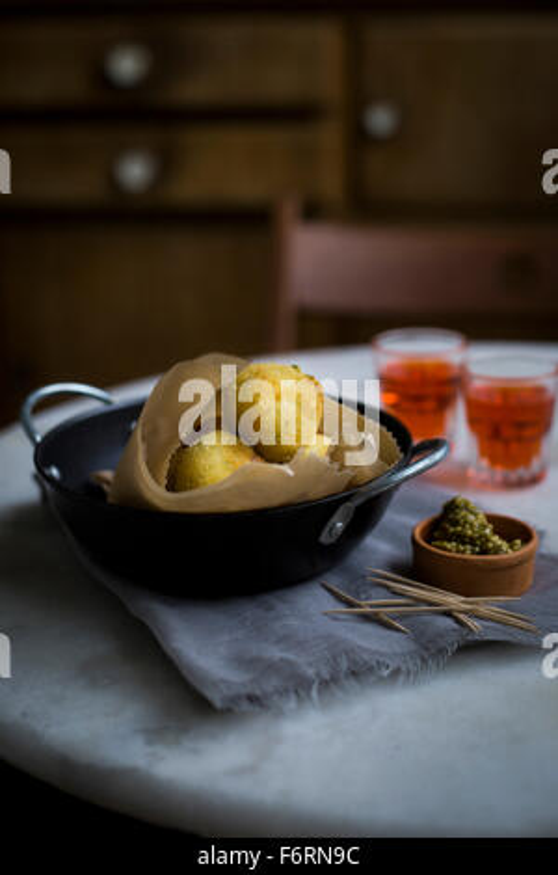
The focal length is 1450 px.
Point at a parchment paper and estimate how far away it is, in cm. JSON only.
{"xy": [246, 477], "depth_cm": 70.4}
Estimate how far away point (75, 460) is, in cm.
85.1
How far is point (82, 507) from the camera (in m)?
0.73
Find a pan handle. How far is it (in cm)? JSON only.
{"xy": [376, 488], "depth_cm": 72.6}
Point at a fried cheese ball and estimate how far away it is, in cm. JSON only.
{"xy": [279, 403], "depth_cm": 74.9}
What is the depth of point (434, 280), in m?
1.38
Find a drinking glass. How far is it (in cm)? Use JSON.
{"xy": [421, 378], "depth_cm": 100.4}
